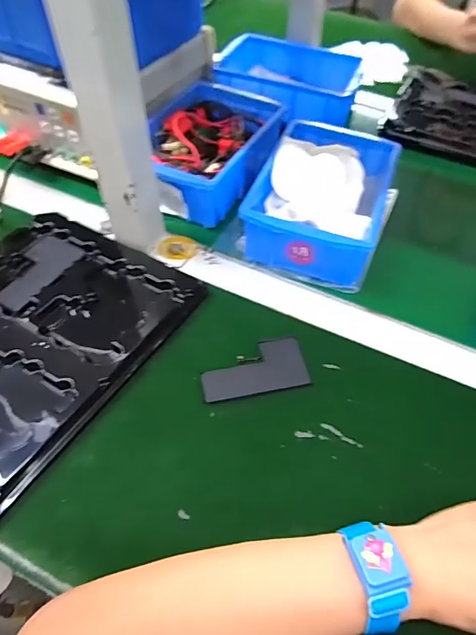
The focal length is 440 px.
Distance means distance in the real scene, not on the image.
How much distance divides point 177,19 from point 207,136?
14.2 centimetres

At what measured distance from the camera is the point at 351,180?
482 millimetres

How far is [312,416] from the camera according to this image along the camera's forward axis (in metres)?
0.368

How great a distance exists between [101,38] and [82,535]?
0.355 m

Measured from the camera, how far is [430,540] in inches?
9.91

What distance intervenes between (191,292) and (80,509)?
0.217 metres

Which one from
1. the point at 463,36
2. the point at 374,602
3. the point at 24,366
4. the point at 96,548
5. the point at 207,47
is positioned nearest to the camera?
the point at 374,602

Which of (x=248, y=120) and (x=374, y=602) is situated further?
(x=248, y=120)

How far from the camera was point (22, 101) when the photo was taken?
531 mm

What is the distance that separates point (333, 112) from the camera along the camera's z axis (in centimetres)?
63.0

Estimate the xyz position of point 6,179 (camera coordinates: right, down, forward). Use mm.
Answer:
(-271, -158, 559)

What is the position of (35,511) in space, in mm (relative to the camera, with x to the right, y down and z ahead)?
(-146, 141, 309)

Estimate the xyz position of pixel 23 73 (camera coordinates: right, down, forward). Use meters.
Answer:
(-0.229, -0.257, 0.523)

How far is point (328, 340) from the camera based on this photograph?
41.8 cm

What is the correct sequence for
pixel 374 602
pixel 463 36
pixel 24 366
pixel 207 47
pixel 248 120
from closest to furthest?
pixel 374 602
pixel 24 366
pixel 248 120
pixel 207 47
pixel 463 36

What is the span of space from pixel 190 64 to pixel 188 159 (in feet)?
0.705

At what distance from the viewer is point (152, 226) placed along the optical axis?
0.482m

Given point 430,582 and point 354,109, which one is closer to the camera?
point 430,582

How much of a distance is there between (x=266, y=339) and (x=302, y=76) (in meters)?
0.505

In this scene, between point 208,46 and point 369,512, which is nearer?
point 369,512

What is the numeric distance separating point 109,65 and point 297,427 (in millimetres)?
315

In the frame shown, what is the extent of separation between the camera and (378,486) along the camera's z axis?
32.8cm

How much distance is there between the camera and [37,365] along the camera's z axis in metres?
0.383
